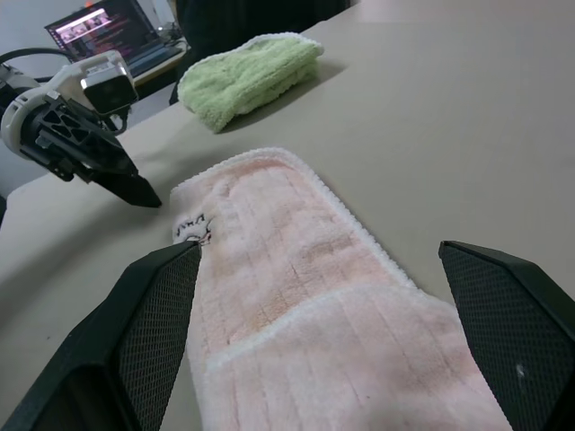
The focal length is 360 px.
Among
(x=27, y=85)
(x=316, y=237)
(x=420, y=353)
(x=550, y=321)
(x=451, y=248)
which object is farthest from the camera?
(x=27, y=85)

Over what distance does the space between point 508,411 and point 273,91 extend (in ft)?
1.319

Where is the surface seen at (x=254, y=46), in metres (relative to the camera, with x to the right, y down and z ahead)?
(-0.043, -0.248, 0.511)

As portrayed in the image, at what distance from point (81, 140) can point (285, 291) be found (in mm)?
205

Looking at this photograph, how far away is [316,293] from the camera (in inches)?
7.30

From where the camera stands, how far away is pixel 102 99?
0.977 feet

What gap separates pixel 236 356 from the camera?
0.168 metres

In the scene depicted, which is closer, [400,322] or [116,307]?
[116,307]

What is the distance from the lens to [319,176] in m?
0.272

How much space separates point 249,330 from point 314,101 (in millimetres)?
285

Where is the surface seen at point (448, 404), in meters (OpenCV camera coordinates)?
(0.058, 0.067, 0.124)

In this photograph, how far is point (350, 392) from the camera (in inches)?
5.34

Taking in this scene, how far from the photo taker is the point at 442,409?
0.404 feet

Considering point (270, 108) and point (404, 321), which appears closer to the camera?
point (404, 321)

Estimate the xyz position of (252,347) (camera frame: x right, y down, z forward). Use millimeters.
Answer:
(-15, 63, 168)

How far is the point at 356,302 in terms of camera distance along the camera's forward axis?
16.5 centimetres

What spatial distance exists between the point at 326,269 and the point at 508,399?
12.7 centimetres

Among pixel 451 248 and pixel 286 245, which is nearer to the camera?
pixel 451 248

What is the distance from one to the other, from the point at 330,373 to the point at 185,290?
0.280ft

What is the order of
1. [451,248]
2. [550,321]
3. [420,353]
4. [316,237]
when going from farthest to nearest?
[316,237], [420,353], [451,248], [550,321]

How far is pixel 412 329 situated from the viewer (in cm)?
14.7

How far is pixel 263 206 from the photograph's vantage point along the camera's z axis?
0.847 ft

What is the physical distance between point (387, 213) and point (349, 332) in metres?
0.088
